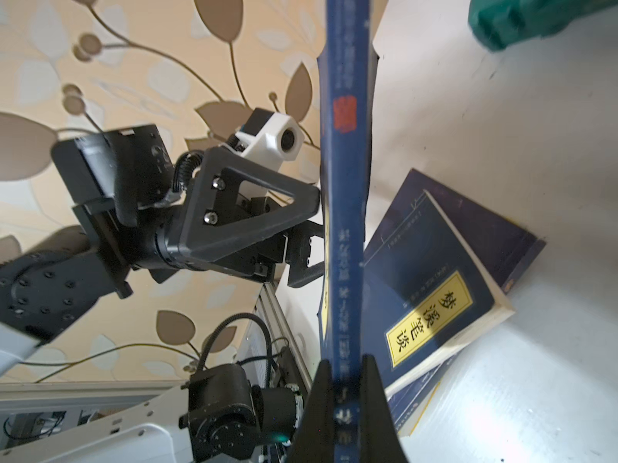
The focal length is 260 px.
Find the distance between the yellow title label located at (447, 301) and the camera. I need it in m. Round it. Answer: 0.20 m.
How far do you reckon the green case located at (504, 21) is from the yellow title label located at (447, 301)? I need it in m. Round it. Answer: 0.24 m.
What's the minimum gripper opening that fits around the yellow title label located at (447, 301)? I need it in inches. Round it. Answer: 1 in.
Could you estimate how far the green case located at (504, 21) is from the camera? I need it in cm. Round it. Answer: 23 cm.
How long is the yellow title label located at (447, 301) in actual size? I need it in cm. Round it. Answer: 8 cm.
